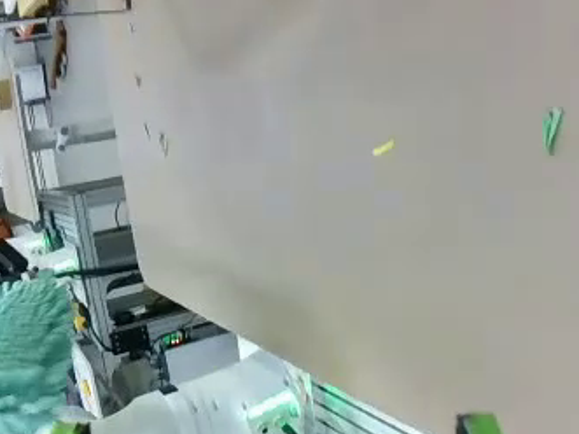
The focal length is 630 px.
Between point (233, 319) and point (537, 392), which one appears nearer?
point (537, 392)

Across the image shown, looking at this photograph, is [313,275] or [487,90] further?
[313,275]

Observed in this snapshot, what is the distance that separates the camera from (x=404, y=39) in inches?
16.29

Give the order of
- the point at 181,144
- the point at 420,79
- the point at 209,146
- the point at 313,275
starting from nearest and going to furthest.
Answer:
the point at 420,79
the point at 313,275
the point at 209,146
the point at 181,144

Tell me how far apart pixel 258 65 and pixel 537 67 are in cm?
31.6

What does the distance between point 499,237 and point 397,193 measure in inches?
3.81

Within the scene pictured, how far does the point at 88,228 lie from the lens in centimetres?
244.6

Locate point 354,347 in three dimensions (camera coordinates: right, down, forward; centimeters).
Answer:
(5.7, 11.3, 54.1)

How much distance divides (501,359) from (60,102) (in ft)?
19.320

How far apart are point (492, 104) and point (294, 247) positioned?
280 mm

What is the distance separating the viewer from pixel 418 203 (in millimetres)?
436

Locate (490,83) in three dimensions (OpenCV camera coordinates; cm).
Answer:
(12.0, -8.1, 35.9)

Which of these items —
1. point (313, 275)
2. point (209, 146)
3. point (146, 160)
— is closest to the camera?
point (313, 275)

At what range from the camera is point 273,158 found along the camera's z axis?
0.599m

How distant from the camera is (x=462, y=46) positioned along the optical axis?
0.372 m

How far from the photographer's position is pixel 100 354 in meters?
2.695

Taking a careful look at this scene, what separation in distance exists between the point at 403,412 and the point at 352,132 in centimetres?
23.0

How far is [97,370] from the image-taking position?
2.665m

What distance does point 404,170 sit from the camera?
44.3cm

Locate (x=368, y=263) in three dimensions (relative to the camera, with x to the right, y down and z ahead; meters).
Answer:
(0.063, 0.037, 0.501)

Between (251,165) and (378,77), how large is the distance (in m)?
0.224

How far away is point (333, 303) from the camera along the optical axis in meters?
0.557

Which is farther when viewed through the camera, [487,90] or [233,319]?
[233,319]
